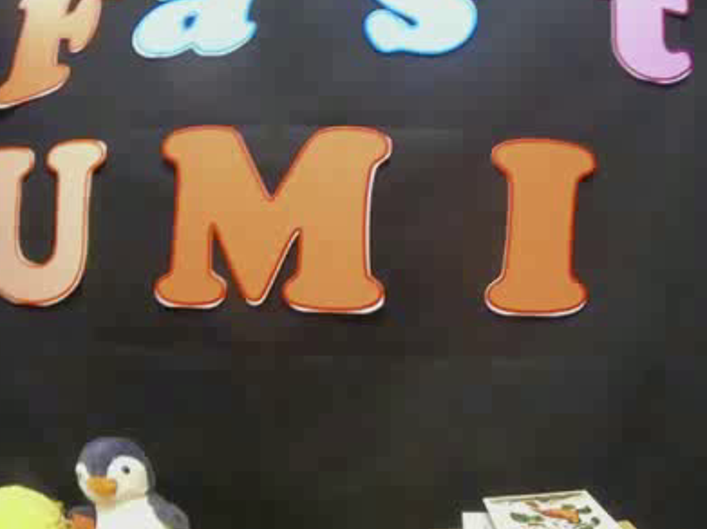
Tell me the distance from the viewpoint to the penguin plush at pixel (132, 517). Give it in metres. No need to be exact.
The penguin plush at pixel (132, 517) sits about 0.66 m away.
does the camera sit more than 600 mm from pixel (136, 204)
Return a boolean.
True
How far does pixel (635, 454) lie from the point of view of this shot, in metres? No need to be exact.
It's roughly 0.86 m from the lens.
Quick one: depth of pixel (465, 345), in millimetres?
Approximately 905 mm.
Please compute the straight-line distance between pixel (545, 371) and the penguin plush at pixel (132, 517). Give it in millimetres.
It comes to 665 mm.
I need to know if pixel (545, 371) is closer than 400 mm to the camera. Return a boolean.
False
